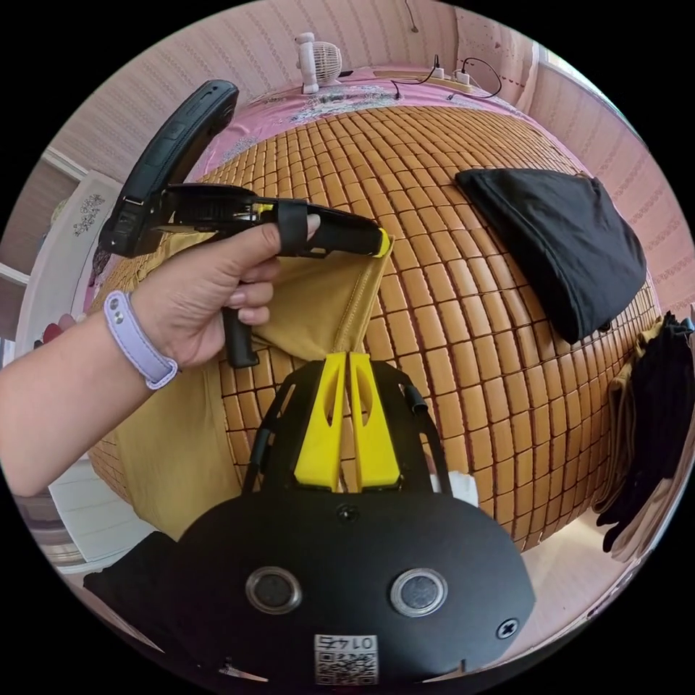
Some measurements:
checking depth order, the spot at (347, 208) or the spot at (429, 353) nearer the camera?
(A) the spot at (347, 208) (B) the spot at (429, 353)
(B)
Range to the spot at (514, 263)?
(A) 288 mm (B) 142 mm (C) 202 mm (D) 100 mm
(B)
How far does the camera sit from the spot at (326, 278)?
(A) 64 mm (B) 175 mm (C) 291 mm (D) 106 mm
(B)
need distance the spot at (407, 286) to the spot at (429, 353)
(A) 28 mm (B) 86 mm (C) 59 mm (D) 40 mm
(C)
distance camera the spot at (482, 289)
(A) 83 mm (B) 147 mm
(B)
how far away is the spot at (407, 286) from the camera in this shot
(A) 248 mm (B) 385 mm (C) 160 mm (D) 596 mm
(C)
